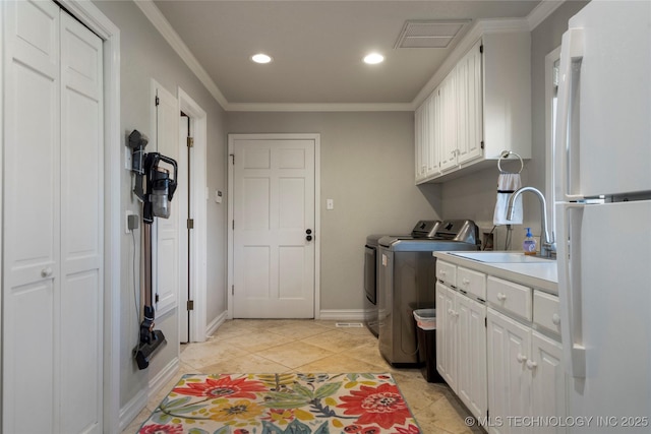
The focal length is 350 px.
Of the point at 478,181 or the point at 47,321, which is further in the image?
the point at 478,181

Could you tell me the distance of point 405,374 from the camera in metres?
2.61

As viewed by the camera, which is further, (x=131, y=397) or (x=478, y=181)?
(x=478, y=181)

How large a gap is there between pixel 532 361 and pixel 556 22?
1926mm

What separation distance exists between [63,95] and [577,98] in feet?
6.17

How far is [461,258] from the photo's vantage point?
199 centimetres

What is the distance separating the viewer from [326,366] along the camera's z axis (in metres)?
2.74

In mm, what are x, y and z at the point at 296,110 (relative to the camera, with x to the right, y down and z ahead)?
(-331, -1218, 4035)

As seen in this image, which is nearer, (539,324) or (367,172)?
(539,324)

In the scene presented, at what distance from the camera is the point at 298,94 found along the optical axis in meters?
3.68

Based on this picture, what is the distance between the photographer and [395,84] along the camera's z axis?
343cm

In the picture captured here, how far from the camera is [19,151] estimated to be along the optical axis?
130 cm

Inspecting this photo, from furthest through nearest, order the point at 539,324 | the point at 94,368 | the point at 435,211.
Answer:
1. the point at 435,211
2. the point at 94,368
3. the point at 539,324

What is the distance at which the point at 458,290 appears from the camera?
2.03 m

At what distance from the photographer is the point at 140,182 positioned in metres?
2.02

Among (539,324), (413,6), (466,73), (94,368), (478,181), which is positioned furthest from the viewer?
(478,181)

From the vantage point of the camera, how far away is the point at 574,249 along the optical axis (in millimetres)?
886

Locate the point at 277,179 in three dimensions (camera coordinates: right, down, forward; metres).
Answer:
(-0.56, -0.43, 4.07)

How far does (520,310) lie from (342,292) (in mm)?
2772

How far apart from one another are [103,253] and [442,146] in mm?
2618

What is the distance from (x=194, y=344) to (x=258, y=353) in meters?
0.67

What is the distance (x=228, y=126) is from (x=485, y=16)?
2.82 meters

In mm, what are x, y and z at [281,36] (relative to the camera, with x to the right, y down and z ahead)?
(-312, -1279, 2498)
